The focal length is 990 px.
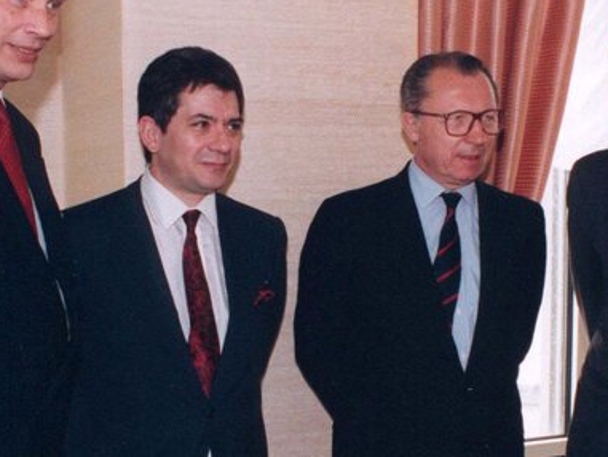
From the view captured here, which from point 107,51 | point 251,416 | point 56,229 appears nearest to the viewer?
point 56,229

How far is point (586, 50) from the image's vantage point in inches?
129

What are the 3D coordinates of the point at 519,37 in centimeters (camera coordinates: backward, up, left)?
(-294, 56, -64)

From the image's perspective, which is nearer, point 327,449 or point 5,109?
point 5,109

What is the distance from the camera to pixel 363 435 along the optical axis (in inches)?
87.3

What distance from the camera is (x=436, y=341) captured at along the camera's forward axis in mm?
2182

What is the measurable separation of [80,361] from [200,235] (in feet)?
1.18

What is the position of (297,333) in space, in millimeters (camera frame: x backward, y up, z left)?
(-2325, -247, 15)

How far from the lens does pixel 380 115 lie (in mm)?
2741

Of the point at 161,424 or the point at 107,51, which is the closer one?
the point at 161,424

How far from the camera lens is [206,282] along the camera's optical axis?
2.07 meters

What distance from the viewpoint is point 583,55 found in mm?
3274

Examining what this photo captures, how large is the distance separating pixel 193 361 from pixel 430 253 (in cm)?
62

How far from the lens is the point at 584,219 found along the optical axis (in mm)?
2469

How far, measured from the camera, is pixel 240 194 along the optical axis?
256 centimetres

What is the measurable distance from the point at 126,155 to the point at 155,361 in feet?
2.13

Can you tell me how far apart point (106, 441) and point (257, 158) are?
90cm

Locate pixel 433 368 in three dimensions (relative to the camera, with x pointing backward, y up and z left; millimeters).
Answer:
(-2180, -311, -288)

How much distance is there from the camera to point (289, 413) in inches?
103

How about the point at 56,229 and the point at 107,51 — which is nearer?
the point at 56,229

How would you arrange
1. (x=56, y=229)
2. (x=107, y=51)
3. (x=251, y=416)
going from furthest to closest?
1. (x=107, y=51)
2. (x=251, y=416)
3. (x=56, y=229)

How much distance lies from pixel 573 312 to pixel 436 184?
1.40 meters

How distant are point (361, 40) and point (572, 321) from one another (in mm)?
1389
